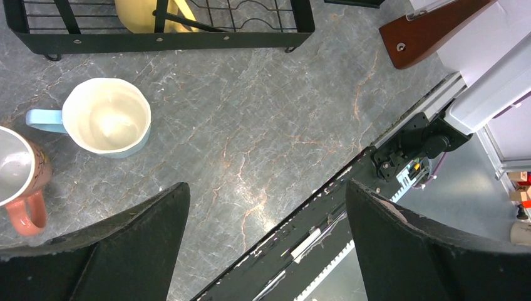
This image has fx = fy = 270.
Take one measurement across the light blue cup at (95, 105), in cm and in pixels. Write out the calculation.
Real span ≈ 7.7 cm
Opposite edges: (79, 145), (107, 78)
Apparent span = √((107 - 79)² + (145 - 78)²) = 73 px
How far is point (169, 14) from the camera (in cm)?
32.9
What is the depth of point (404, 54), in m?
0.595
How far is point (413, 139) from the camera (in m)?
0.552
